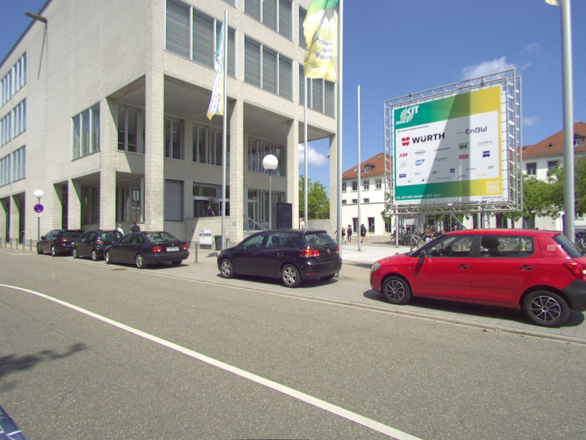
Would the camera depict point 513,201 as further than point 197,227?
No

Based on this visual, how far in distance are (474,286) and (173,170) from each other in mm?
21650

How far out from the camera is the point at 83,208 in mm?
30191

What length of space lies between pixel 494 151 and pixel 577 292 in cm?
516

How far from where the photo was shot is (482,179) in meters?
10.1

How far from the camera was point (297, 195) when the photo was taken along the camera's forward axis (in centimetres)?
2616

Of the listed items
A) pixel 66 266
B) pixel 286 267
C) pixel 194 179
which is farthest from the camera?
pixel 194 179

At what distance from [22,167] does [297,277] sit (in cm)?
3517

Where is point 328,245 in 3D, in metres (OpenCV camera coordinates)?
(0.92, 0.65, 9.72)

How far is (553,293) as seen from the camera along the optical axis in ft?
19.3

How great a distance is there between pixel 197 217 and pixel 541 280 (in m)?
25.1

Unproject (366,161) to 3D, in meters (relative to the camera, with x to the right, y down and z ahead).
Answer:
(14.95, -11.59, 75.64)

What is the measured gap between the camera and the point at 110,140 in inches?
834

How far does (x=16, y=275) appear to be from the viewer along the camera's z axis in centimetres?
1191

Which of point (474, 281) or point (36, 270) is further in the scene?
point (36, 270)

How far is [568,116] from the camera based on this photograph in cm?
756

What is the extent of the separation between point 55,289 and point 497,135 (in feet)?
39.4

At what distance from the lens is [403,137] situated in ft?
37.6

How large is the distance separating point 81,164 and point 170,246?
1399cm

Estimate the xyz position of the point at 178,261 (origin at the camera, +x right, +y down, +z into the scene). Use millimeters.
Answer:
(-4473, 1574, 14044)

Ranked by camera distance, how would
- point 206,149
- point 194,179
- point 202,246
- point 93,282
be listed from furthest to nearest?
point 206,149, point 194,179, point 202,246, point 93,282

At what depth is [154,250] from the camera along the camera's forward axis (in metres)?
13.2

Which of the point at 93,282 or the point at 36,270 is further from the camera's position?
the point at 36,270
